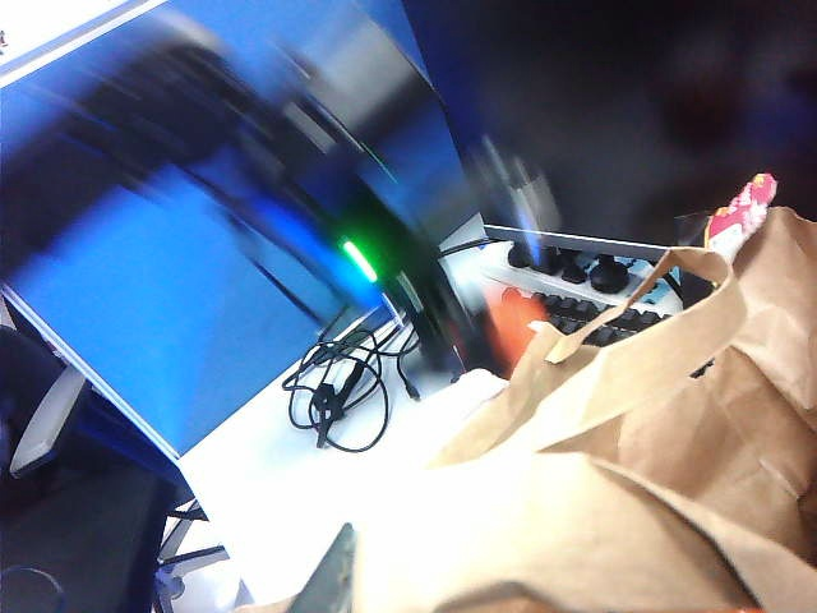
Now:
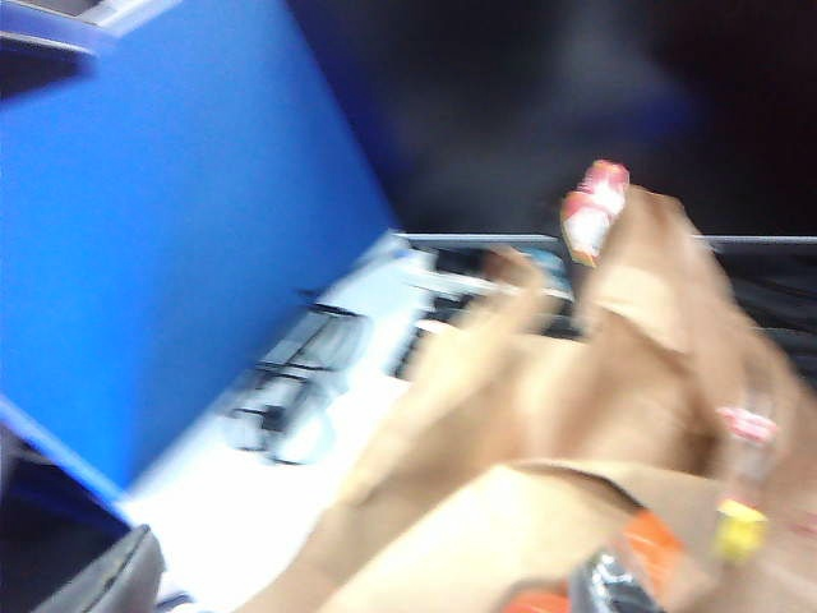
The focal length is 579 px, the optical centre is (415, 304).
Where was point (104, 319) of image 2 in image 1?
[174, 277]
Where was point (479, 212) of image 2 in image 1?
[577, 210]
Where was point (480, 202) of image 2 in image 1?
[580, 199]
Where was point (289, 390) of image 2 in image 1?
[344, 369]
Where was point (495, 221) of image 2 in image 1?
[594, 222]
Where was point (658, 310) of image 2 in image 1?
[792, 357]
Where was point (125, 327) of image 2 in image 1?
[195, 287]
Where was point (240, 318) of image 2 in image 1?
[308, 290]
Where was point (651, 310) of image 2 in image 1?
[784, 356]
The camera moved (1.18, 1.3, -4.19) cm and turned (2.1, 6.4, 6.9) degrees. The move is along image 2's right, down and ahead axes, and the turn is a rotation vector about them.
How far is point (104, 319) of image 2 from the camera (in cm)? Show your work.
Same point in image 1: (174, 277)
Lens distortion: small
With the camera's turn undone = (174, 277) rotated by (-2.1, -6.4, -6.9) degrees = (94, 332)
Disparity in y = 332 - 319 = 13 px
Pixels from centre = 332 - 304 = 28 px
Depth = (focal length · move down - pixels from centre · move ahead) / disparity = (579 · 1.3 - 28 · (-4.19)) / 13 = (752.7 - (-117.32)) / 13 = 870.02 / 13 = 66.9 cm
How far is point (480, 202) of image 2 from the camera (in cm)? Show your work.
Same point in image 1: (580, 199)
Lens distortion: small
With the camera's turn undone = (580, 199) rotated by (-2.1, -6.4, -6.9) degrees = (499, 208)
Disparity in x = 499 - 480 = 19 px
Pixels from centre = 499 - 415 = 84 px
Depth = (focal length · move right - pixels from centre · move ahead) / disparity = (579 · 1.18 - 84 · (-4.19)) / 19 = (683.22 - (-351.96)) / 19 = 1035.18 / 19 = 54.5 cm
